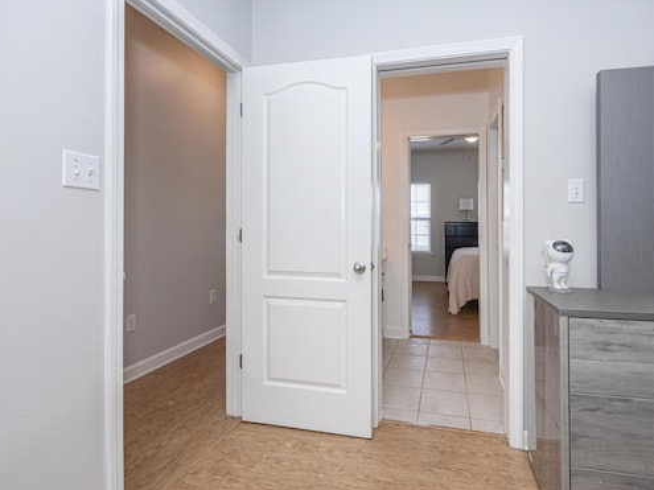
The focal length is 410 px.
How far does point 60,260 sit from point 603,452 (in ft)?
6.20

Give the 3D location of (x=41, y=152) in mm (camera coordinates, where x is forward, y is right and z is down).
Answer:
(1172, -834, -270)

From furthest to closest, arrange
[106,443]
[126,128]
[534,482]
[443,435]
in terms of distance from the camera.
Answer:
1. [126,128]
2. [443,435]
3. [534,482]
4. [106,443]

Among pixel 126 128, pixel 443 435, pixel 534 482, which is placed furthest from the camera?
pixel 126 128

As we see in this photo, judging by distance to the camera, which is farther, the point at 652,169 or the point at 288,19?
the point at 288,19

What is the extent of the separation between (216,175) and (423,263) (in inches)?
220

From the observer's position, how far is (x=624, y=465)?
1.41 metres

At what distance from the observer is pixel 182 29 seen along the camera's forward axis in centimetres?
184

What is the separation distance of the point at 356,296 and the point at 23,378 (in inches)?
57.8

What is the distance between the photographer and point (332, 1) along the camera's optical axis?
7.69ft

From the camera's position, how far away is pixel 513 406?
2.12m

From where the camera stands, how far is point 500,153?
10.6ft

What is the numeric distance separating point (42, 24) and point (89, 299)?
0.84 m

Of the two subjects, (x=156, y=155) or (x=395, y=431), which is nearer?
(x=395, y=431)

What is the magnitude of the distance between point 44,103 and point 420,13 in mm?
1881

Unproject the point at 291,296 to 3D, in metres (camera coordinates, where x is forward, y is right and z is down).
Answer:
(2.27, -0.20, 0.29)

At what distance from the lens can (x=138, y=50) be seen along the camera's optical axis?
2.99 m

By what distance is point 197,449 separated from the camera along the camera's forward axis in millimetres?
2059

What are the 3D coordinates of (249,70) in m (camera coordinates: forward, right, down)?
(2.33, -0.45, -0.99)

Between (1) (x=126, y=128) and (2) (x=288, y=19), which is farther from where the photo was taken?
(1) (x=126, y=128)

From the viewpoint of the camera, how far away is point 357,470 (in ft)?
6.19

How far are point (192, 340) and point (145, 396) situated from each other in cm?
100

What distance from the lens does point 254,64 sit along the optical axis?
2.47 metres
